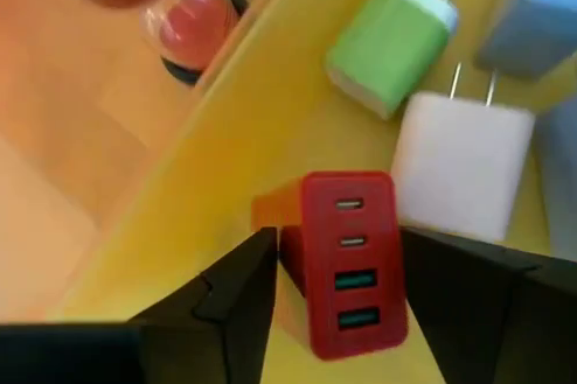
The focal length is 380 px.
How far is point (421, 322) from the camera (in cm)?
9.0
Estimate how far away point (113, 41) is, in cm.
18.6
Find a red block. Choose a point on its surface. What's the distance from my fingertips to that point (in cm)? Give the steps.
Where the fingertips would meet: at (342, 245), depth ~ 10.9 cm
Red block: at (332, 210), depth ~ 9.1 cm
Ahead = object depth - fingertip depth = 9.1 - 10.9 = -1.8 cm
Right of the fingertips ~ -0.4 cm
Down from the fingertips ~ -1.1 cm
Straight-line distance = sqrt(ahead**2 + right**2 + down**2) = sqrt((-1.8)**2 + (-0.4)**2 + (-1.1)**2) = 2.1 cm
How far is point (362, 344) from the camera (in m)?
0.089
